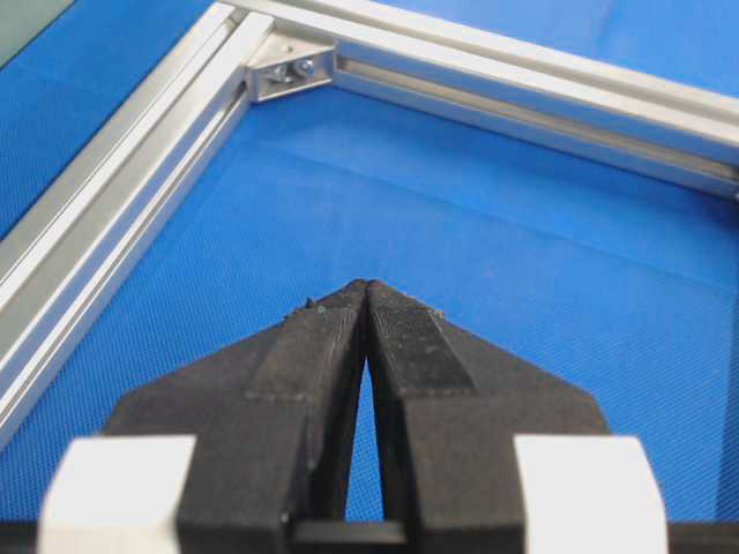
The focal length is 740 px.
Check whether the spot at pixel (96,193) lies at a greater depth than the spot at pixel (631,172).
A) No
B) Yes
A) No
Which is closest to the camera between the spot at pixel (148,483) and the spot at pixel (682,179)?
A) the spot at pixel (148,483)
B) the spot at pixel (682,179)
A) the spot at pixel (148,483)
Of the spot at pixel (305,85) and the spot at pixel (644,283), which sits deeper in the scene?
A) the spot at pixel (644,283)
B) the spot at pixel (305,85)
B) the spot at pixel (305,85)
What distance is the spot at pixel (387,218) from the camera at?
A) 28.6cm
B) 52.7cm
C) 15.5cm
A) 28.6cm
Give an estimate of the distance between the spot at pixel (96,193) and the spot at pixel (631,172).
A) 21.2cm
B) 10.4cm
A) 21.2cm
